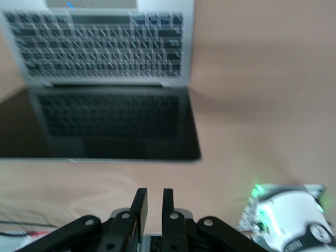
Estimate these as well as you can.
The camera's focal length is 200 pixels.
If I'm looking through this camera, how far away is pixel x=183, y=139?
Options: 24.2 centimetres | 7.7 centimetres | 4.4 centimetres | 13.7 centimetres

24.2 centimetres

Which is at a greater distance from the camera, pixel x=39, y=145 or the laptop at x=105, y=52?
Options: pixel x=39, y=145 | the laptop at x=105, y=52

the laptop at x=105, y=52

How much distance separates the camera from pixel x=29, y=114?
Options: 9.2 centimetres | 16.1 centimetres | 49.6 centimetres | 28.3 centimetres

28.3 centimetres

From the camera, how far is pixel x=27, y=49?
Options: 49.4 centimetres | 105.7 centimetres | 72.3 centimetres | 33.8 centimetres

33.8 centimetres

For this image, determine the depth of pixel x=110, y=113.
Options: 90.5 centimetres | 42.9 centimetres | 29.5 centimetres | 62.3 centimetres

29.5 centimetres

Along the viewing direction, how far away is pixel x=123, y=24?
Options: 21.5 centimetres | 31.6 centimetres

31.6 centimetres

